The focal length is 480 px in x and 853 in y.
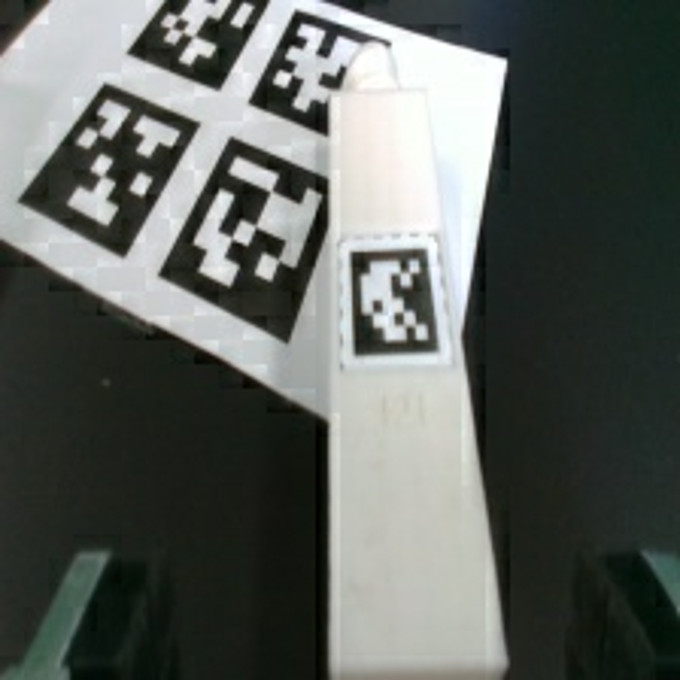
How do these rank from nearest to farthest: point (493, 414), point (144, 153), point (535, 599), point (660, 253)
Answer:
1. point (535, 599)
2. point (493, 414)
3. point (660, 253)
4. point (144, 153)

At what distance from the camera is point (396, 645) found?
0.084 metres

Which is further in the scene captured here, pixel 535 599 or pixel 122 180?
pixel 122 180

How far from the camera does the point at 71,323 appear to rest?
0.152m

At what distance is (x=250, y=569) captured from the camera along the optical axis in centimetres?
12.0

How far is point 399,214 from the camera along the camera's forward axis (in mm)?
129

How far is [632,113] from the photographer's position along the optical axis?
197 millimetres

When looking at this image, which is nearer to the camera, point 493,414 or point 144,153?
point 493,414

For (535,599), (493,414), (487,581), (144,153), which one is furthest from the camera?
(144,153)

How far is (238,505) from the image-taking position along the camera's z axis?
0.127m

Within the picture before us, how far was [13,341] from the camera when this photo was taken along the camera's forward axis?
0.489 ft

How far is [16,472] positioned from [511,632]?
132 millimetres

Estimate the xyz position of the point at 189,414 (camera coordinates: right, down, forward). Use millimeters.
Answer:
(-45, 13, 139)

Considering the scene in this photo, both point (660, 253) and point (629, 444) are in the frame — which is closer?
point (629, 444)

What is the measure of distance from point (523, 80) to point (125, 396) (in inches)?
6.73

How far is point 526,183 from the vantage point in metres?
0.179

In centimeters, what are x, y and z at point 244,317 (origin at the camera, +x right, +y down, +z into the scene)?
(-3.2, -0.3, 15.3)

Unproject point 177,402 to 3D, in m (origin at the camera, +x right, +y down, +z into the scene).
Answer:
(-0.049, 0.011, 0.140)

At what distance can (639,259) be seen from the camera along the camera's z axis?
16.4cm

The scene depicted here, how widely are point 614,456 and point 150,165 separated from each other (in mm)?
166

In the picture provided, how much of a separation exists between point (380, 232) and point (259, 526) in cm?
5.4

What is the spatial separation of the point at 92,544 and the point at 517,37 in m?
0.203

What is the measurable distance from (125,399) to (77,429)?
0.044ft
